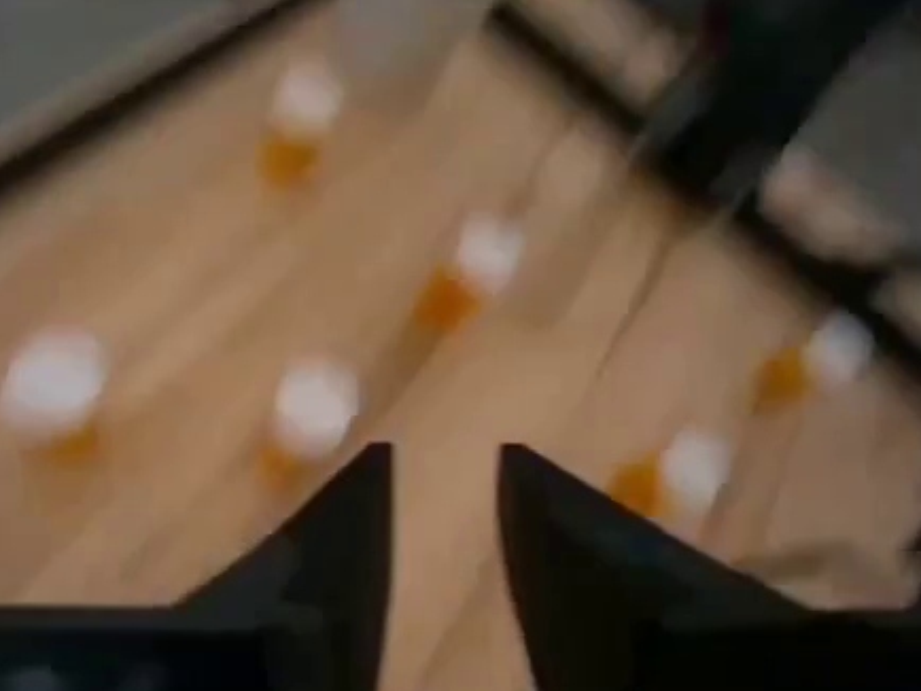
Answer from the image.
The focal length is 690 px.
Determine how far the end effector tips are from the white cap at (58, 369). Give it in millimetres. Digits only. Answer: 286
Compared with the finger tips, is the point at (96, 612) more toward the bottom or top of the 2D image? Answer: bottom
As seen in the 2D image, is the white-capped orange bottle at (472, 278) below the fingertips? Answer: no
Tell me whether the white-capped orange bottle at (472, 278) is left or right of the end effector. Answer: right
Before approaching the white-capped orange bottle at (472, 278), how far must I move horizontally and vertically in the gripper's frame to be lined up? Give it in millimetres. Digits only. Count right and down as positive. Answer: [41, 51]
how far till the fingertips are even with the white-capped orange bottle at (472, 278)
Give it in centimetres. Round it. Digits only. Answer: 36
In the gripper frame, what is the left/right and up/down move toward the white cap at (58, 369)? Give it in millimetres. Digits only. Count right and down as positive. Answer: [-176, 62]
